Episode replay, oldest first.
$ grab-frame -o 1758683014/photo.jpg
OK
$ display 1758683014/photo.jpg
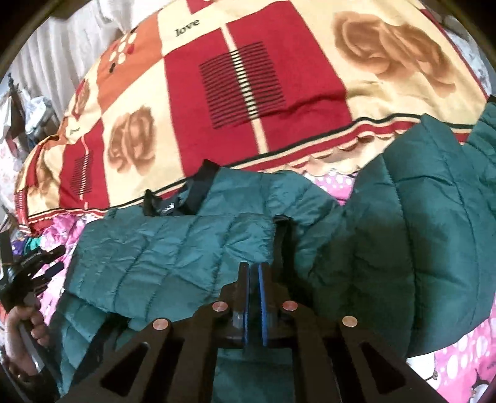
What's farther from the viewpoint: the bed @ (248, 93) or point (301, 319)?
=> bed @ (248, 93)
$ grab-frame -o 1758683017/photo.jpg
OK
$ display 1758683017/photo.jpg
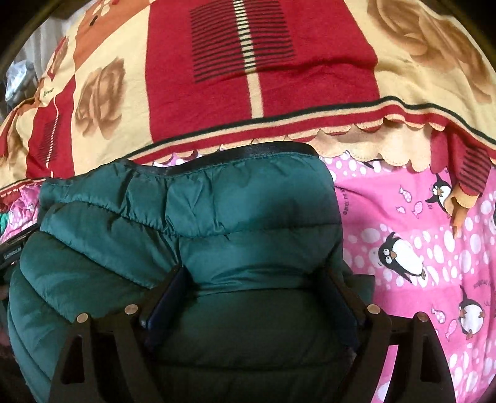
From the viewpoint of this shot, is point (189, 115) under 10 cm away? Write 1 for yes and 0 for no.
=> 0
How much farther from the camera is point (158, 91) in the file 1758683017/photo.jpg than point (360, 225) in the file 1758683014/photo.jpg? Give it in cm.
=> 5.8
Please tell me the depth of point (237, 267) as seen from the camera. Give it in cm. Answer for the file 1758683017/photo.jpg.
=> 9.7
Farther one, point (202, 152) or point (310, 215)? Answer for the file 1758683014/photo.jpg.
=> point (202, 152)
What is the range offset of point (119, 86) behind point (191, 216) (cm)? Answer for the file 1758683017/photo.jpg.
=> 6.7
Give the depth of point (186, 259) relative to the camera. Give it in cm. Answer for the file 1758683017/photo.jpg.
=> 11.1
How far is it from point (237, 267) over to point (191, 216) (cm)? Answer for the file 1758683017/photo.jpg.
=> 4.4
